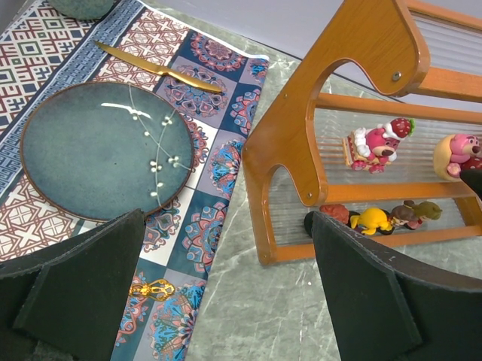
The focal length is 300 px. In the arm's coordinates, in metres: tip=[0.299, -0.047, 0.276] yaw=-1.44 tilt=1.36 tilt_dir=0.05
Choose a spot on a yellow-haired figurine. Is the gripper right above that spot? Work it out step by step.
Yellow-haired figurine: pixel (373, 218)
Going straight down, the gripper lands at: (161, 283)
Error right in the picture ≈ 0.283 m
Error up in the picture ≈ 0.098 m
Picture right, in the arm's axes = (cos(yaw), sin(yaw)) = (cos(-1.44), sin(-1.44)) = (0.130, -0.991)
Picture up, in the arm's axes = (-sin(yaw), cos(yaw)) = (0.991, 0.130)
Move = error right * picture right + error up * picture up = 0.283 * (0.130, -0.991) + 0.098 * (0.991, 0.130) = (0.134, -0.268) m
Goal = tip + move = (0.299, -0.047) + (0.134, -0.268) = (0.433, -0.315) m
Distance to move = sqrt(0.134^2 + (-0.268)^2) = 0.300 m
Lined up (within 0.02 m)? 0.300 >= 0.02, so no
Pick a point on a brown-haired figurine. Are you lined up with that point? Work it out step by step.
Brown-haired figurine: pixel (402, 214)
Going straight down, the gripper lands at: (161, 283)
Error right in the picture ≈ 0.347 m
Error up in the picture ≈ 0.114 m
Picture right, in the arm's axes = (cos(yaw), sin(yaw)) = (cos(-1.44), sin(-1.44)) = (0.130, -0.991)
Picture up, in the arm's axes = (-sin(yaw), cos(yaw)) = (0.991, 0.130)
Move = error right * picture right + error up * picture up = 0.347 * (0.130, -0.991) + 0.114 * (0.991, 0.130) = (0.158, -0.329) m
Goal = tip + move = (0.299, -0.047) + (0.158, -0.329) = (0.457, -0.376) m
Distance to move = sqrt(0.158^2 + (-0.329)^2) = 0.365 m
Lined up (within 0.02 m)? 0.365 >= 0.02, so no
